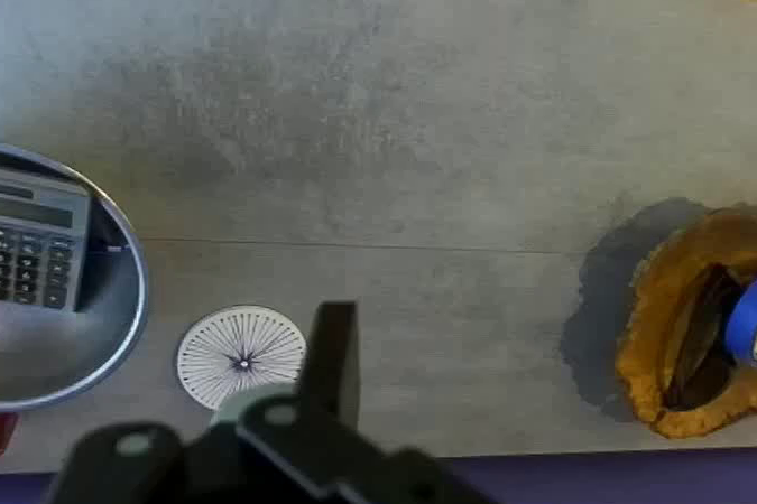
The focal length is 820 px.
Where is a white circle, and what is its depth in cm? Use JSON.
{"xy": [245, 346], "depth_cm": 67.1}
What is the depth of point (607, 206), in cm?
69.0
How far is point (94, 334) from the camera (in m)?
0.60
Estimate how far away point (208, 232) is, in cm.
62.4
